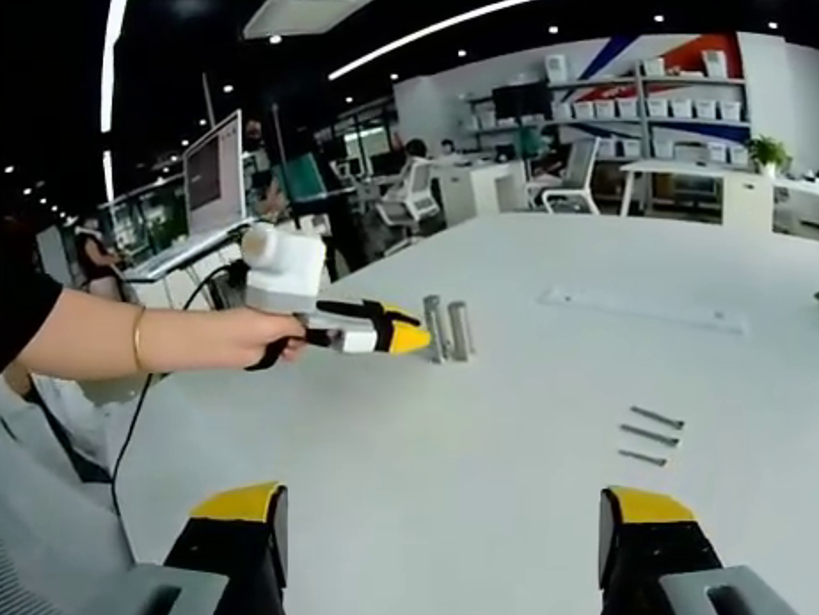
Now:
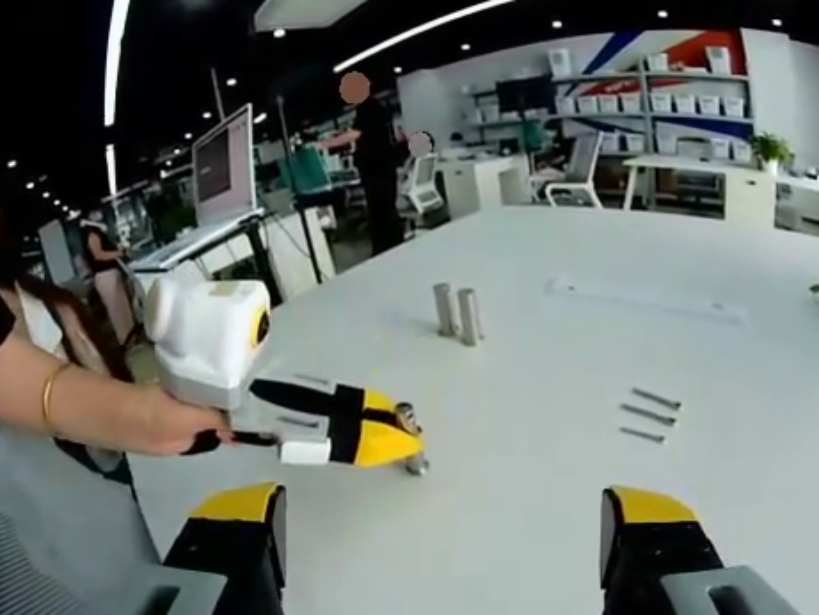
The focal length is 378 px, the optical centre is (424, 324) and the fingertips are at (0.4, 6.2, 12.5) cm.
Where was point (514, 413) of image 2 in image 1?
[508, 432]
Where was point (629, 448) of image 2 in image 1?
[628, 470]
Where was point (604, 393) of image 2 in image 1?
[602, 411]
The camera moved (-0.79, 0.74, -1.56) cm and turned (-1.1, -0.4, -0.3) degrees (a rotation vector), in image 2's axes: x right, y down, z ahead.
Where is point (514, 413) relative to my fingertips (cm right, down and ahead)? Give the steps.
Match in image 1: (508, 432)
Lens distortion: too large to triangulate
Estimated depth ≈ 32.0 cm
Right of the camera ≈ 7.9 cm
Down from the camera ≈ 7.8 cm
From the fingertips = (right, down, depth) - fingertips = (7.9, 7.8, 32.0) - (0.4, 6.2, 12.5) = (7.5, 1.6, 19.5) cm
Would the fingertips close on that exact spot? no
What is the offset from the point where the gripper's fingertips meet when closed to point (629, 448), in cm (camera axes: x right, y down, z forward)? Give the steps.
Match in image 1: (628, 470)
Lens distortion: too large to triangulate
Estimated depth ≈ 25.3 cm
Right of the camera ≈ 16.0 cm
Down from the camera ≈ 9.6 cm
From the fingertips = (right, down, depth) - fingertips = (16.0, 9.6, 25.3) - (0.4, 6.2, 12.5) = (15.6, 3.4, 12.8) cm
Would the fingertips close on that exact spot? no
